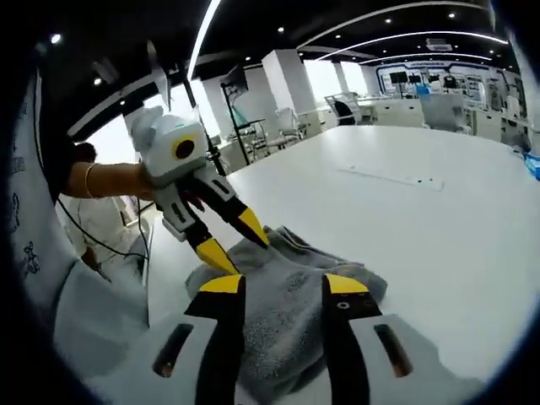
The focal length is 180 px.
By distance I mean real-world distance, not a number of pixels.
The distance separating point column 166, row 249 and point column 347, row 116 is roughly 8 ft.
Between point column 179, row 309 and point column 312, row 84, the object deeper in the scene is point column 312, row 84.
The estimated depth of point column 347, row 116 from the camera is 7 ft.
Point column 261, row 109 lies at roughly 15 ft from the camera.
